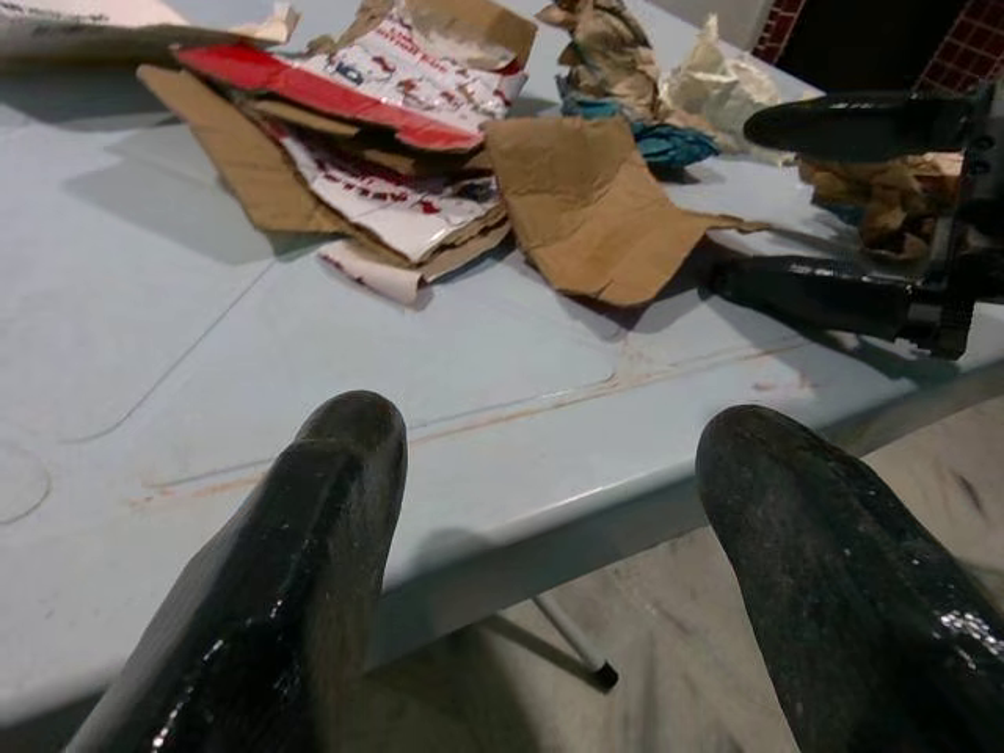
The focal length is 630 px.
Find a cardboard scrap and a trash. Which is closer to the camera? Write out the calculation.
Cardboard scrap: pixel (593, 220), depth ≈ 25.6 cm
Trash: pixel (65, 32), depth ≈ 21.4 cm
Compare the depths: 21.4 < 25.6
Closer: trash
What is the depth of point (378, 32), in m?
0.292
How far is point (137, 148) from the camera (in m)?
0.221
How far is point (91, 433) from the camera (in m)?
0.134
